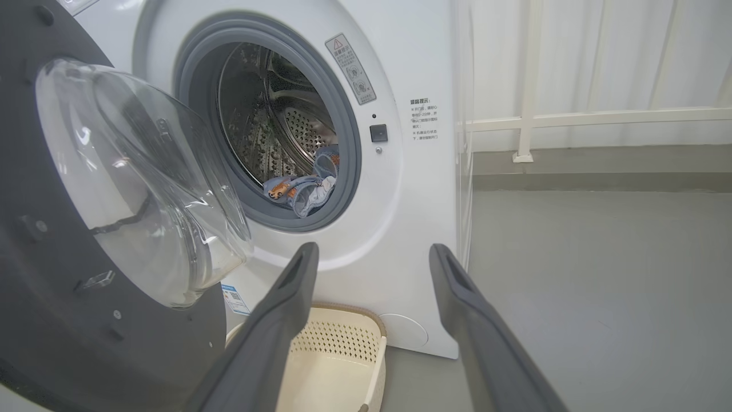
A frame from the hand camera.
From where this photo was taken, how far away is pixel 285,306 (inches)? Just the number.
3.1
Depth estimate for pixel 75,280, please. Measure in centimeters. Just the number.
17.4
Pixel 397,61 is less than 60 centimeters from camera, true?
yes
